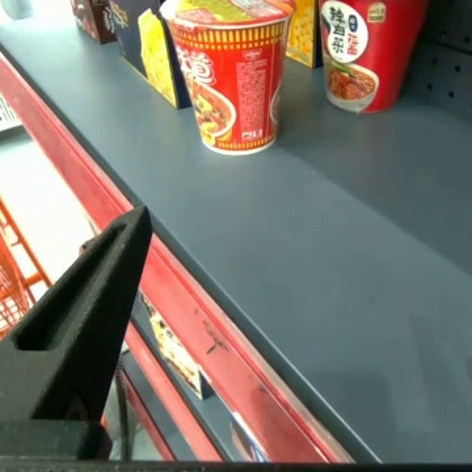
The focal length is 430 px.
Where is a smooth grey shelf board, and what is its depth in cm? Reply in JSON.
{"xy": [320, 228], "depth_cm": 29.9}
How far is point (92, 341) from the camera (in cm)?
8.4
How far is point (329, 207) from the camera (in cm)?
31.4
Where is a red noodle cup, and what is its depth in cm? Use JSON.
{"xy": [370, 26], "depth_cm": 36.3}
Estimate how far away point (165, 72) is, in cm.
40.3
